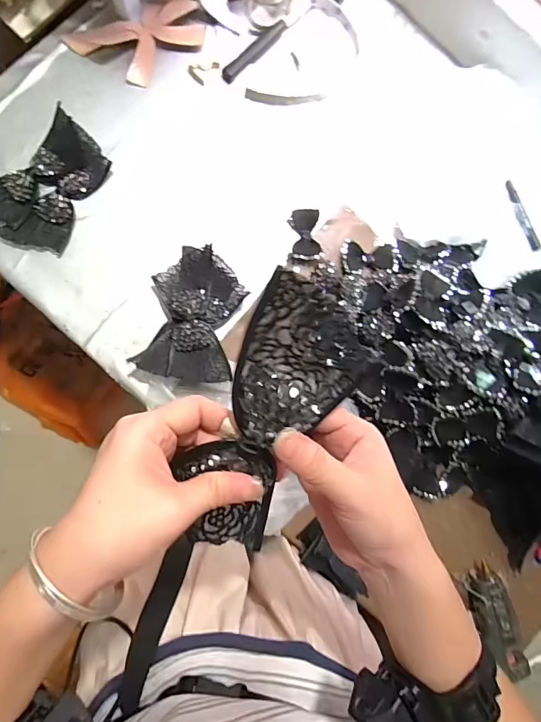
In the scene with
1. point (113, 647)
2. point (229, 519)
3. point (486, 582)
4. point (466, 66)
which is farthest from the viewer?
point (466, 66)

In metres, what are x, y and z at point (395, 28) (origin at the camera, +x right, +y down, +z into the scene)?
(0.217, -0.578, 0.728)

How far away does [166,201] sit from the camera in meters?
0.675

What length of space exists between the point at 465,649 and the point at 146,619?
0.306 m

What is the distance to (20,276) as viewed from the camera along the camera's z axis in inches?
24.70

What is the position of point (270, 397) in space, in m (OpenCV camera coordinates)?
(0.000, 0.021, 0.245)

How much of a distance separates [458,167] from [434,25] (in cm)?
25.2

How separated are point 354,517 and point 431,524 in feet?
1.625

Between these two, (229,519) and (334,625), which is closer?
(229,519)

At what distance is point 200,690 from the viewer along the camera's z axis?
343mm

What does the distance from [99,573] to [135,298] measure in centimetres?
50.3

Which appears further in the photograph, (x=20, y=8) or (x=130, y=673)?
(x=20, y=8)

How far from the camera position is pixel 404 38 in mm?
729

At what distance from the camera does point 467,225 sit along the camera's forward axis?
684mm

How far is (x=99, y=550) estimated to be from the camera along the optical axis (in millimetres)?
211

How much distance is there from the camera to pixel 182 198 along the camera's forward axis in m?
0.678

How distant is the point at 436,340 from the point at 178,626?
1.519ft

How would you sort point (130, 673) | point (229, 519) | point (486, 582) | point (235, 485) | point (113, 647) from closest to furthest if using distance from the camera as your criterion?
point (235, 485) → point (229, 519) → point (130, 673) → point (113, 647) → point (486, 582)

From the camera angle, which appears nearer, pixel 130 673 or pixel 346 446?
pixel 346 446

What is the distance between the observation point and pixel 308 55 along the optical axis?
27.70 inches

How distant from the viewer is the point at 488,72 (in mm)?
698

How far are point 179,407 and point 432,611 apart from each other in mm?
202

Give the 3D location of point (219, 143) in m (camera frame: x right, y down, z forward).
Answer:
(-0.085, -0.358, 0.687)
